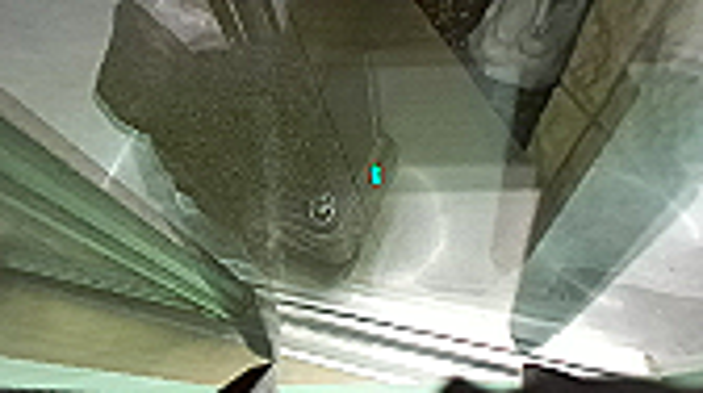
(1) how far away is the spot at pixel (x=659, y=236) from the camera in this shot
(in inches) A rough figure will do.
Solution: 5in
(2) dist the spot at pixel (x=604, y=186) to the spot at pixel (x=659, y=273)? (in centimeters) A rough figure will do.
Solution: 4cm
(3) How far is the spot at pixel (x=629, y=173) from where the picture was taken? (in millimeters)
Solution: 128mm
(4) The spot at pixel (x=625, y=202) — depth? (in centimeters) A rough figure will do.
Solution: 14cm
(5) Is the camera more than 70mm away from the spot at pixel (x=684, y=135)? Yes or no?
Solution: yes
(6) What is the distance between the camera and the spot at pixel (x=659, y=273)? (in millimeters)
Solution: 143mm
